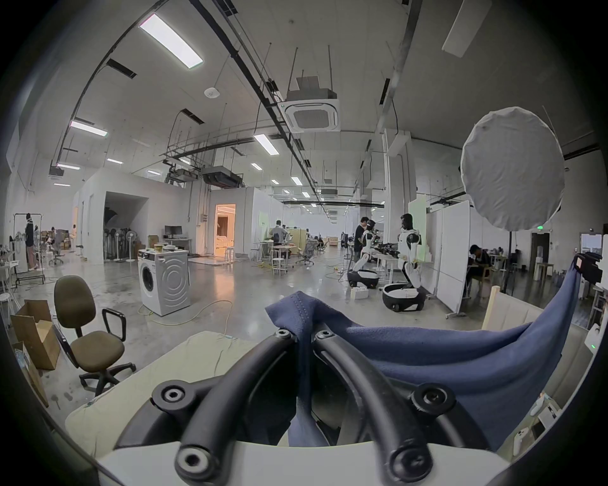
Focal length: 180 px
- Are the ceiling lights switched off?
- No, several of the ceiling lights are glowing.
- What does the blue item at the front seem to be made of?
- Soft fabric.
- Could you estimate how far the washing machine near (165, 282) is from the camera, in feet? No need to be exact. Tell me briefly.
- Its depth is about 6ft.
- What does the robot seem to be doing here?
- It seems to be handling a piece of blue cloth, holding it up with its gripper.
- Please tell me whether the surface at (450, 223) or the surface at (370, 110) is farther from the camera. Tell me briefly.
- Probably the surface at (370, 110).
